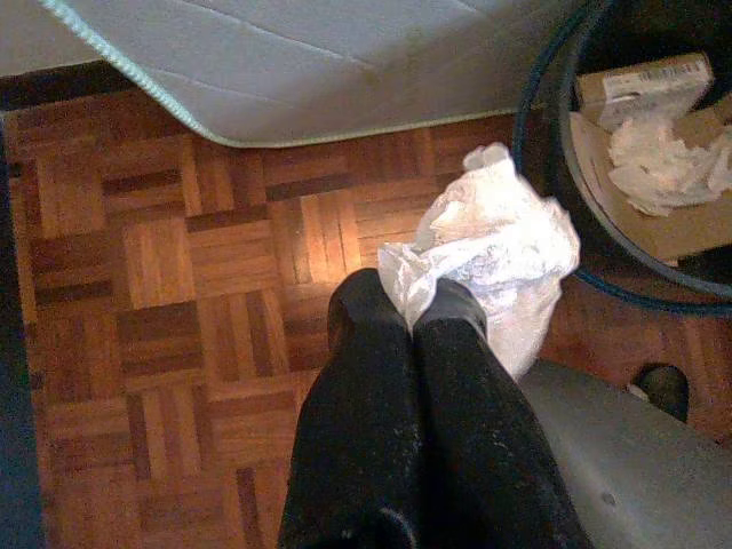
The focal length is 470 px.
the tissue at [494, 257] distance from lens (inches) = 4.2
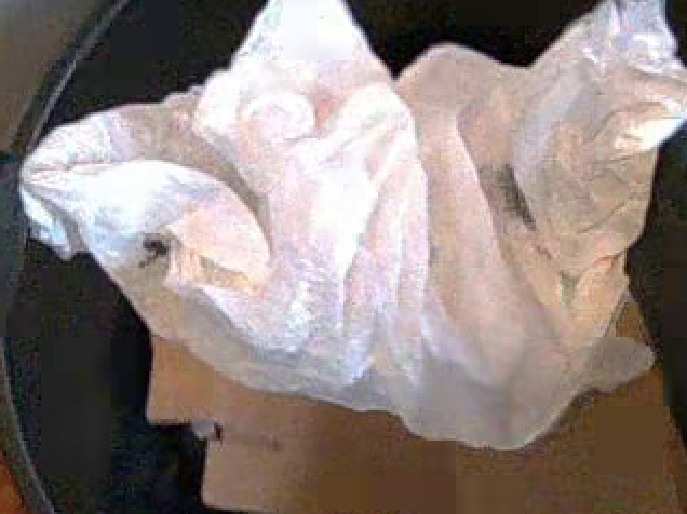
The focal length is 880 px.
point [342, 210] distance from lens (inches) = 4.0
